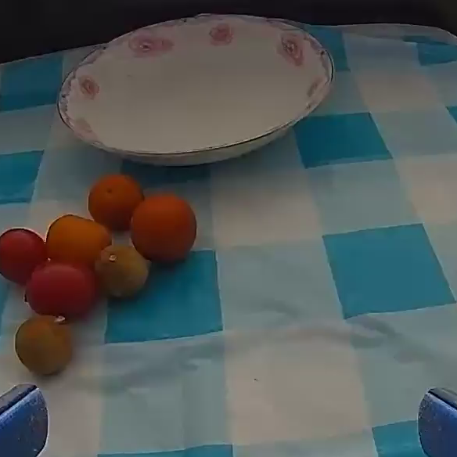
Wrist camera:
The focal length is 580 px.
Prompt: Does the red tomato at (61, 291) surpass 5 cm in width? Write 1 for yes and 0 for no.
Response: 0

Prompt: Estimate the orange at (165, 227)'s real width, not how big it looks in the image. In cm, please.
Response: about 3.1 cm

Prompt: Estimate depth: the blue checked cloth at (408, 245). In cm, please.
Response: about 28.3 cm

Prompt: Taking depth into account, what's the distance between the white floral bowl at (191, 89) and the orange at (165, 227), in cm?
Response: about 15.3 cm

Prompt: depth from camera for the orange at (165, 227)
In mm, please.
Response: about 271 mm

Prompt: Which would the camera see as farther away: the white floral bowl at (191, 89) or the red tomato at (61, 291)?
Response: the white floral bowl

